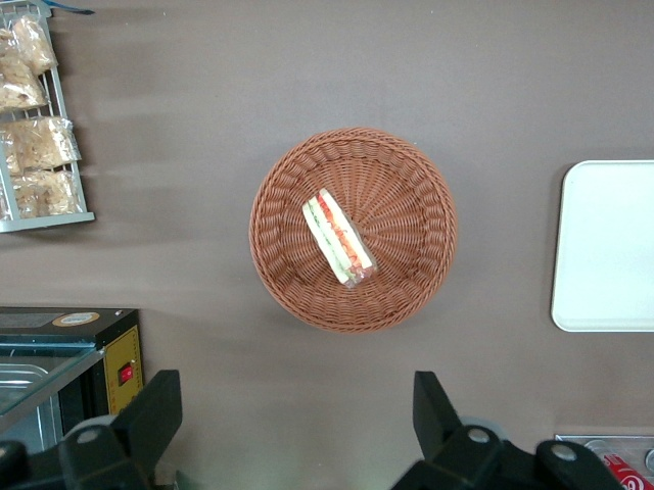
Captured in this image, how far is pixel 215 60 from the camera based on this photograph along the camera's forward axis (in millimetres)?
581

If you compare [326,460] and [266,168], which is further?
[326,460]

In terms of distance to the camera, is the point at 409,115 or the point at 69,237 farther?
the point at 69,237

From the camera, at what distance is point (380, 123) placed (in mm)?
588

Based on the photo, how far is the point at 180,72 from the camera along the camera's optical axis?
586 millimetres

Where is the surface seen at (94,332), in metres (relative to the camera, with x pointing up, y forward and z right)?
(-0.114, 0.545, -0.326)

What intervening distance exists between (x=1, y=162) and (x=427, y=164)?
0.563 meters

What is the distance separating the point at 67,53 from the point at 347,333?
588 millimetres

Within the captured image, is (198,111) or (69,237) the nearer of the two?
(198,111)

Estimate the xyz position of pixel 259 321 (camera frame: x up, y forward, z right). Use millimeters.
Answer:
(-116, 647, -115)

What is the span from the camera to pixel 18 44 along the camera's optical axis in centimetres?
55.4

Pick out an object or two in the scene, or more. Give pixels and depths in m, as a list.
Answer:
- black machine (92,346): 0.533 m
- sandwich (338,240): 0.515 m
- round reddish-brown wicker basket (409,175): 0.571 m
- cream tray (608,245): 0.605 m

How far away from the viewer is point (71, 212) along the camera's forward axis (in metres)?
0.584

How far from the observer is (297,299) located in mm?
597

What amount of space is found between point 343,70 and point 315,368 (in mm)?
468

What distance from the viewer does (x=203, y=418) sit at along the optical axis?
0.681 metres

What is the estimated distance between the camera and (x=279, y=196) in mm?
582

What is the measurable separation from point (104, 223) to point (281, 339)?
33.9 centimetres
